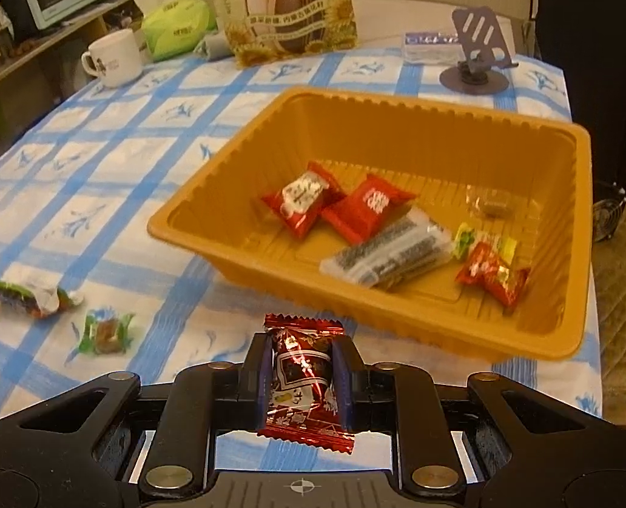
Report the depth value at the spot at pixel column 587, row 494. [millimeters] 49
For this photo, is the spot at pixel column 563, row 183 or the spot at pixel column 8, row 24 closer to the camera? spot at pixel column 563, row 183
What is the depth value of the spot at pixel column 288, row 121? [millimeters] 405
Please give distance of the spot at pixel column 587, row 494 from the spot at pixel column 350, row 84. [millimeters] 555
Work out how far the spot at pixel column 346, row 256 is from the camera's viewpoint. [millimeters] 312
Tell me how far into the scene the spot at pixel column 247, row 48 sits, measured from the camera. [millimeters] 621
